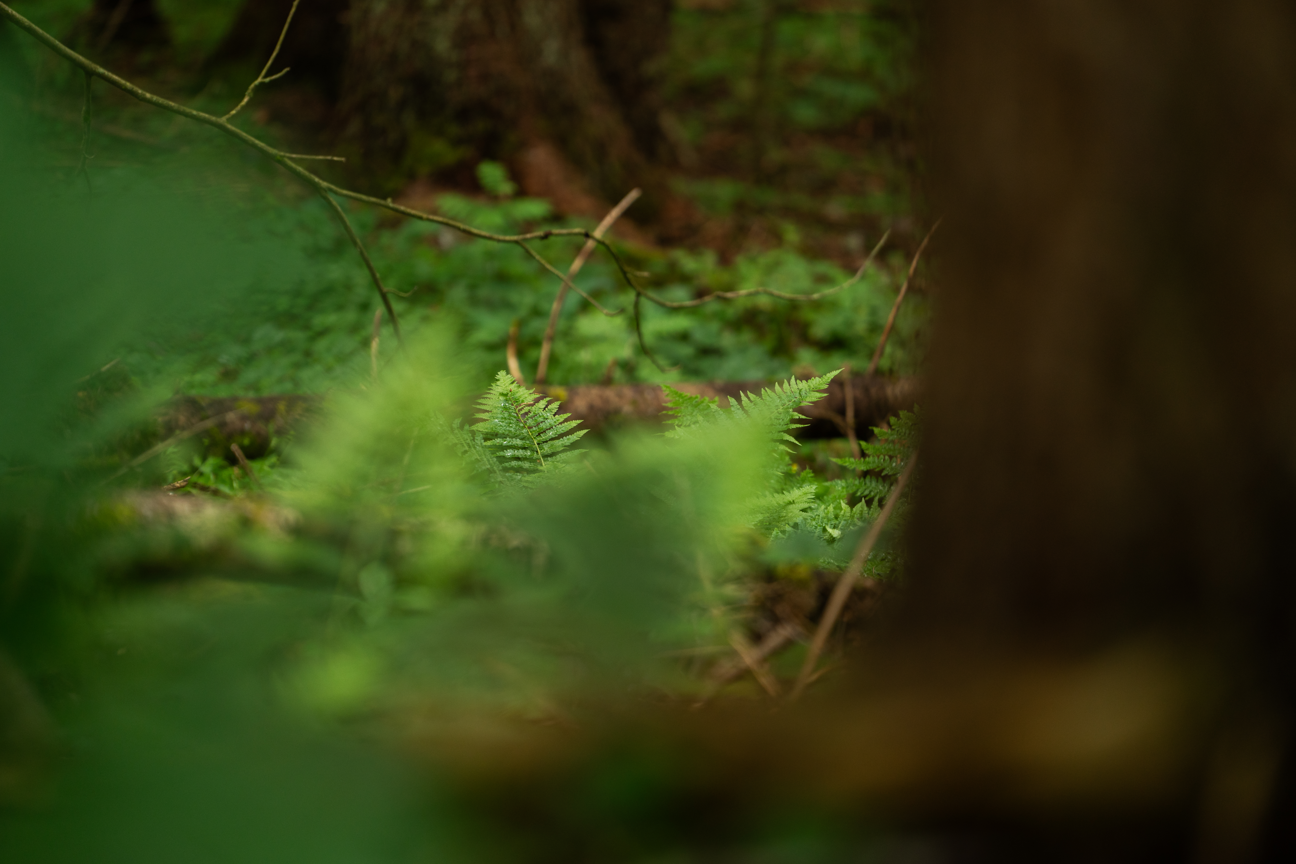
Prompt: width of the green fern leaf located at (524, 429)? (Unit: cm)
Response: The green fern leaf located at (524, 429): about 17.3 centimeters.

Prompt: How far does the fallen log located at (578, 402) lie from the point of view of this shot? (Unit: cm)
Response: It's roughly 228.6 centimeters from the lens.

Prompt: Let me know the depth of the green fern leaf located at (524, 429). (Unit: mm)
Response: It's roughly 1473 millimeters from the lens.

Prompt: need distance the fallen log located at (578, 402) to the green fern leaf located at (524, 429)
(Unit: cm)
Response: Roughly 81.7 centimeters.

